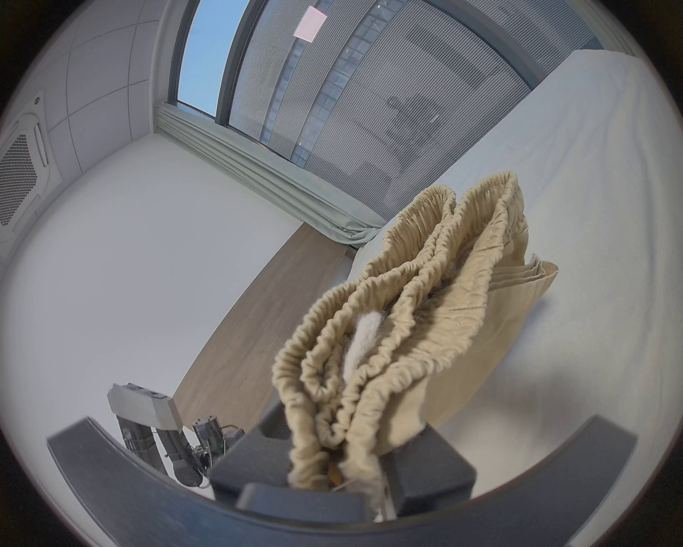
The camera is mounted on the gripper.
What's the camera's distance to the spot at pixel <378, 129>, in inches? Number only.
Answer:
36.1
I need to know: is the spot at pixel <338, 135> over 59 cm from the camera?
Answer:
Yep.
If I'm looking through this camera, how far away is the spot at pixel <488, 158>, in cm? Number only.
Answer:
48.3
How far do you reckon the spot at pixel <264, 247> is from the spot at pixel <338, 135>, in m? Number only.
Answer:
0.873
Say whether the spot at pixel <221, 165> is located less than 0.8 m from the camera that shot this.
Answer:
Nope.
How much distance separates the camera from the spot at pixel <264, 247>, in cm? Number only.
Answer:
115.6
